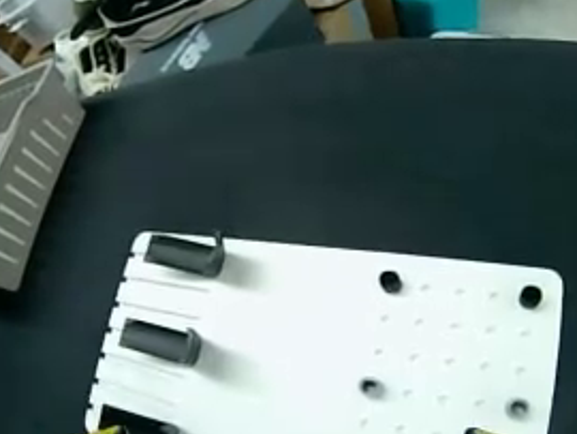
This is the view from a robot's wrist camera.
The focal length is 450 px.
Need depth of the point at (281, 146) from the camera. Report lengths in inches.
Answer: About 13.4 in.
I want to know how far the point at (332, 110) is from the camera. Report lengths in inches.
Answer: About 13.3 in.
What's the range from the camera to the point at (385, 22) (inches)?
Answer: About 42.1 in.
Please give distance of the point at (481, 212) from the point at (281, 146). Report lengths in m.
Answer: About 0.155 m.
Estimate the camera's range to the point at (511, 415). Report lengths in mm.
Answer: About 197 mm.
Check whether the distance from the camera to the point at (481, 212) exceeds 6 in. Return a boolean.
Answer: True
